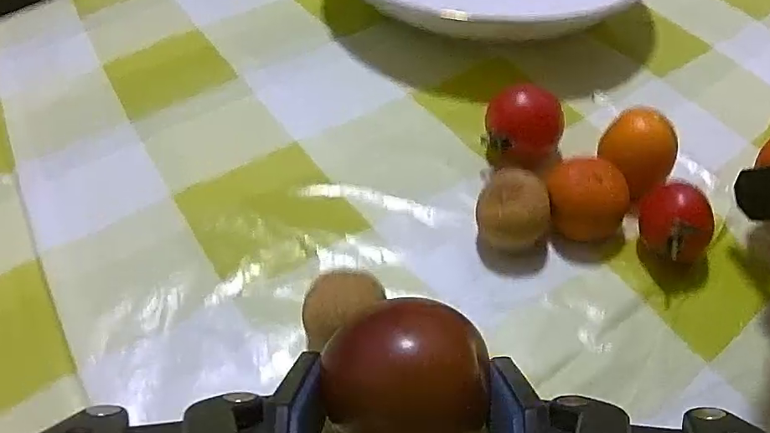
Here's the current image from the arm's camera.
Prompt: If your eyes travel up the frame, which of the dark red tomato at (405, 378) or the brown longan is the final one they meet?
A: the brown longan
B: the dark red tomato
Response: A

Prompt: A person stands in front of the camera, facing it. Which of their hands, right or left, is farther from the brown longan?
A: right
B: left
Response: A

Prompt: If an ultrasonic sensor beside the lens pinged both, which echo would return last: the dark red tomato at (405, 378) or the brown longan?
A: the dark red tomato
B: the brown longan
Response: B

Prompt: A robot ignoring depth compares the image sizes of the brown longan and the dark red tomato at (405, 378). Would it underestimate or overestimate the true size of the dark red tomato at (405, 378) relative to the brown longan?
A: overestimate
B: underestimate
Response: A

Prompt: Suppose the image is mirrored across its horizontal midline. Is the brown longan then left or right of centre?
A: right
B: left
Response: A

